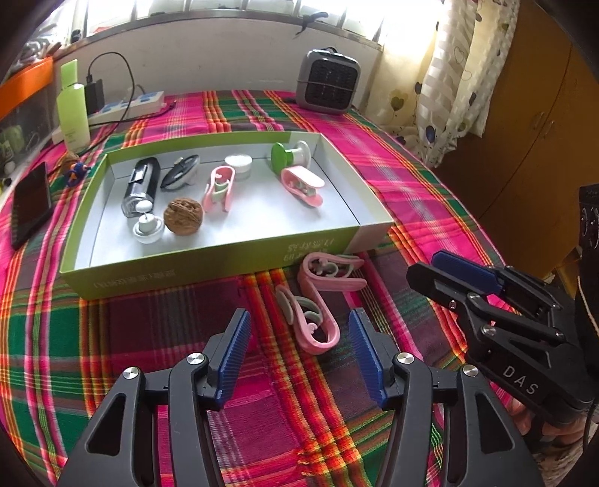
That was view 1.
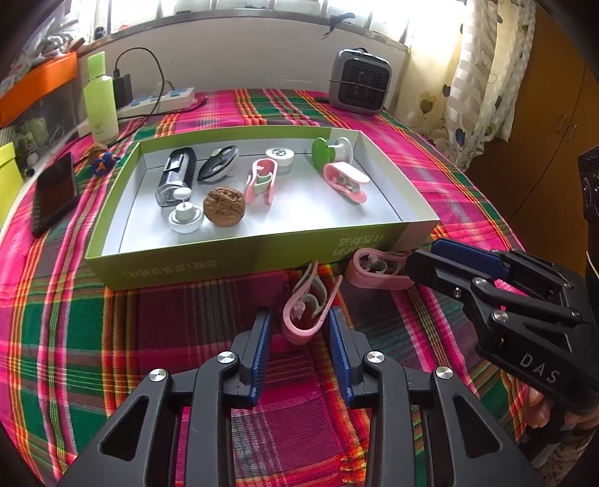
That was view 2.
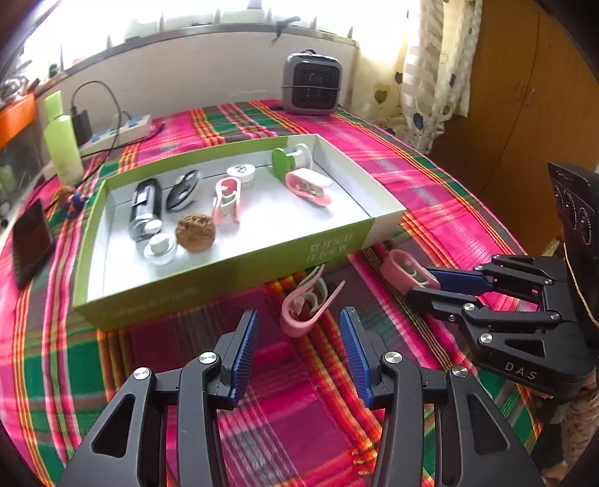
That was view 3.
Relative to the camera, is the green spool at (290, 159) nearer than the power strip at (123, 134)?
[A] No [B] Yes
[B]
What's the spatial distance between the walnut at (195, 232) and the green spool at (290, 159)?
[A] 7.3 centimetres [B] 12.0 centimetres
[B]
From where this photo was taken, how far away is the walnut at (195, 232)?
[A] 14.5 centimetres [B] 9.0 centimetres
[A]
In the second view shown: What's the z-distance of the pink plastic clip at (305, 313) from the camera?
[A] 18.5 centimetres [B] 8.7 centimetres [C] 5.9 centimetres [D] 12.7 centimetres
[D]
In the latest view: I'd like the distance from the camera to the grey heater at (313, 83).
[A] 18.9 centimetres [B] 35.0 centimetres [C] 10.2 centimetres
[B]
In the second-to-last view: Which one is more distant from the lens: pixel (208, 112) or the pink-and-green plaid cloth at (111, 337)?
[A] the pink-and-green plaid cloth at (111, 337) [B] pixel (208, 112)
[B]
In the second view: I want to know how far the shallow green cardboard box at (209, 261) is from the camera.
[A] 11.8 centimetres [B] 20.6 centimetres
[A]
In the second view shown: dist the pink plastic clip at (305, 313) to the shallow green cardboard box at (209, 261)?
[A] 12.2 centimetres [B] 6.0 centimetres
[B]
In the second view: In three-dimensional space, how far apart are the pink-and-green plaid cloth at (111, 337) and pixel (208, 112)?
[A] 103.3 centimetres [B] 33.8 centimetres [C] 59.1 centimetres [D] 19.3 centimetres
[B]
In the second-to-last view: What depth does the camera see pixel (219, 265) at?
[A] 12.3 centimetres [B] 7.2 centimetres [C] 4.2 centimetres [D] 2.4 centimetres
[A]
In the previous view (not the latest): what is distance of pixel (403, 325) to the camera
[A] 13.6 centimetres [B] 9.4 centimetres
[A]
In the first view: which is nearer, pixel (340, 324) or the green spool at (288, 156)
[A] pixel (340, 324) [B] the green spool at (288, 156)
[A]
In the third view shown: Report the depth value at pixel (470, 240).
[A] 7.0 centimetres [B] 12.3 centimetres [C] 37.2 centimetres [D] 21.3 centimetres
[D]
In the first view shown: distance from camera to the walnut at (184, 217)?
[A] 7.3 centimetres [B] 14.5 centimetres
[B]
